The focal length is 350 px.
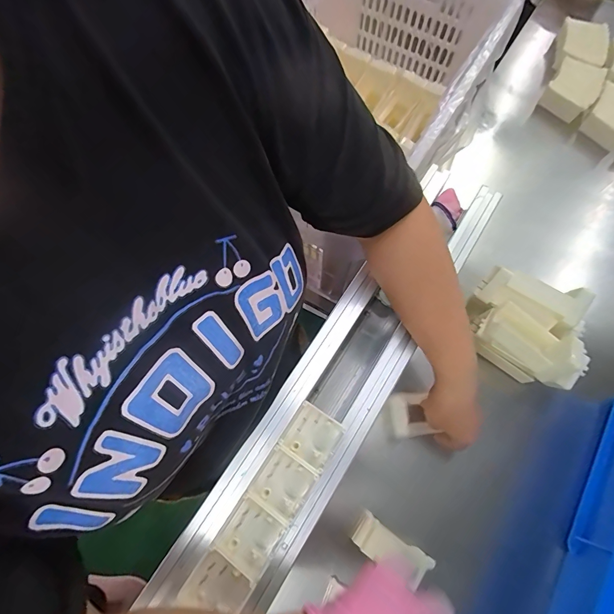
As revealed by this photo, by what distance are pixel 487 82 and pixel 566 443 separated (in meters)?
0.63

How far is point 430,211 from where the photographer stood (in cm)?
33.4

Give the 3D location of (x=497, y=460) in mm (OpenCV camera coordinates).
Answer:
(314, 252, 570)

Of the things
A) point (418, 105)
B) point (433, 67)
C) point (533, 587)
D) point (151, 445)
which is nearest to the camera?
point (151, 445)

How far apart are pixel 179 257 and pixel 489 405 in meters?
0.58

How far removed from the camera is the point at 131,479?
0.692 ft

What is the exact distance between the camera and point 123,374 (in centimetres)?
19.8

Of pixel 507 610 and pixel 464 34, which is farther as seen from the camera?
pixel 464 34

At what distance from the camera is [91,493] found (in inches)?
7.73

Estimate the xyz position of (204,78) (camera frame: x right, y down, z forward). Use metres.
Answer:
(-0.050, -0.111, 0.169)

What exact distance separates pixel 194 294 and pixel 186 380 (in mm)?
57

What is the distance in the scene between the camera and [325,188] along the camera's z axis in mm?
247

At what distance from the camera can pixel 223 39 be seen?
16.5cm

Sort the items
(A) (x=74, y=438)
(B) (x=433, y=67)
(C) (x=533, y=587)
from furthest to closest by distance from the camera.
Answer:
(B) (x=433, y=67), (C) (x=533, y=587), (A) (x=74, y=438)

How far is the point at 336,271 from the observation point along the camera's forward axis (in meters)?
0.63

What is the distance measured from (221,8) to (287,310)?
0.18 metres

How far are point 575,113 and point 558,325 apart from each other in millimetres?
468

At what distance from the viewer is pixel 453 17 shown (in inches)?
25.82

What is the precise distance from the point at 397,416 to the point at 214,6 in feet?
1.38

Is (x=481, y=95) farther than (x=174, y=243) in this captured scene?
Yes

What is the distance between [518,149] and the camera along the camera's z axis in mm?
766

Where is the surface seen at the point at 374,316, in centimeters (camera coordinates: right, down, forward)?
(10.1, 1.4, 52.1)

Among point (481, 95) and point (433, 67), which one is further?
point (433, 67)
